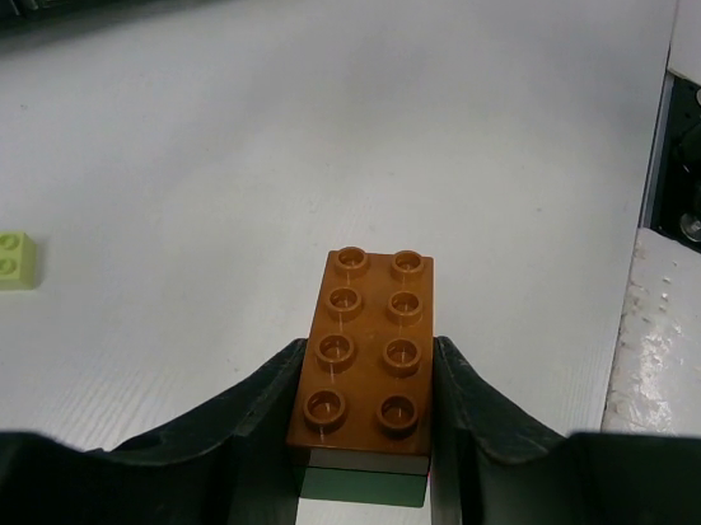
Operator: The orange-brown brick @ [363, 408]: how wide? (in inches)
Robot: 1.2
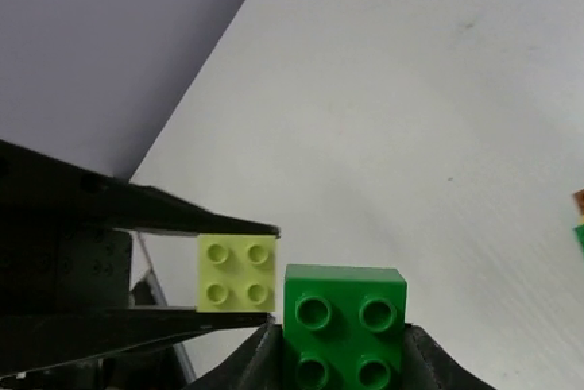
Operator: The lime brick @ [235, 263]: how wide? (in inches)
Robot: 1.2
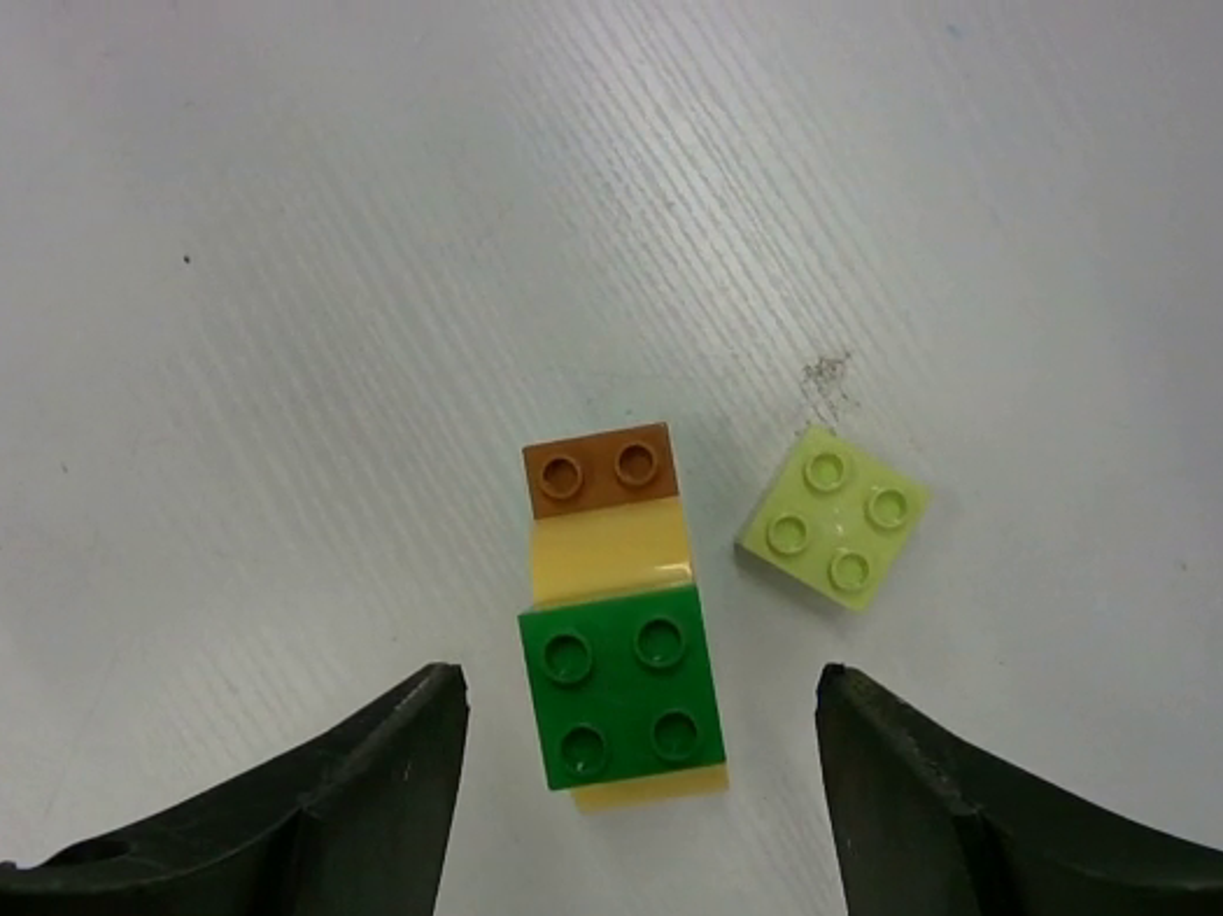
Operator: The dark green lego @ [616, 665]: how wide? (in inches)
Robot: 1.2
